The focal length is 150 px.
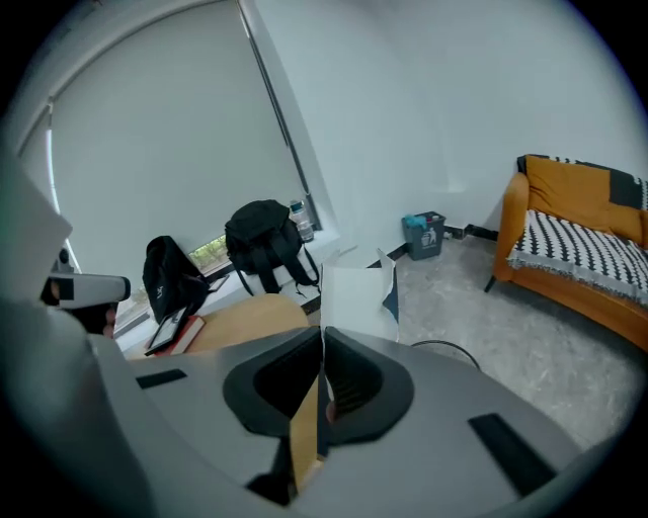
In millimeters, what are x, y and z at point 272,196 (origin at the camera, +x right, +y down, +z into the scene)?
(-301, -345, 836)

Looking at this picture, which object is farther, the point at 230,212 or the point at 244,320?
the point at 230,212

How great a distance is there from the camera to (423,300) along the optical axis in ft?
2.33

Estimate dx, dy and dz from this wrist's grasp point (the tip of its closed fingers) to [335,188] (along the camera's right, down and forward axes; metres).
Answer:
(0.062, -0.388, 0.620)

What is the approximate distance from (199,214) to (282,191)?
48.9 cm

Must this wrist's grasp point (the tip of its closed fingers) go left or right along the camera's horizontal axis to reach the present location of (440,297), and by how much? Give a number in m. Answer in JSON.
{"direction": "right", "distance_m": 0.617}

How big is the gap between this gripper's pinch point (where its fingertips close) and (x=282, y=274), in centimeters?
66.2

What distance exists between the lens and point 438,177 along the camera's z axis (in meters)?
1.00

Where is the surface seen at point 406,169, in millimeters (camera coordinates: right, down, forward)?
(546, -578, 875)

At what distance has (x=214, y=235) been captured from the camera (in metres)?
0.75

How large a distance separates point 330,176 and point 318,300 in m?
0.69

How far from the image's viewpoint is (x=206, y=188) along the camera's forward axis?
2.174ft

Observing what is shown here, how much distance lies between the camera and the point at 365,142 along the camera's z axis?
709mm

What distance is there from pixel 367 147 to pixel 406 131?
40.2 centimetres

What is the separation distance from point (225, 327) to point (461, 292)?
3.393 feet

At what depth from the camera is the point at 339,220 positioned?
78.8cm

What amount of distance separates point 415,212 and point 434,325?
2.649ft

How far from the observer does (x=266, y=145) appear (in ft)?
2.39

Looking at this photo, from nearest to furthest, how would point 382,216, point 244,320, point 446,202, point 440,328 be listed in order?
1. point 244,320
2. point 440,328
3. point 382,216
4. point 446,202

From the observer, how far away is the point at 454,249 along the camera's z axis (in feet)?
3.11

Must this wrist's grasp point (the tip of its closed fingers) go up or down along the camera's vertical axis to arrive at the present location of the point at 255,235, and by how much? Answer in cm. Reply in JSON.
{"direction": "up", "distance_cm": 15.1}

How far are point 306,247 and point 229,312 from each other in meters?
0.50

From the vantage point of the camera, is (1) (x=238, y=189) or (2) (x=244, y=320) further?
(1) (x=238, y=189)

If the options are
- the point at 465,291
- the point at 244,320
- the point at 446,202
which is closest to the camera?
the point at 244,320

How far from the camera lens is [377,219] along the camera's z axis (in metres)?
0.90

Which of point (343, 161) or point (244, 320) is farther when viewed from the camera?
point (343, 161)

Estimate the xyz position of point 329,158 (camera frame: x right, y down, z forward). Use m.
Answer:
(0.024, -0.472, 0.668)
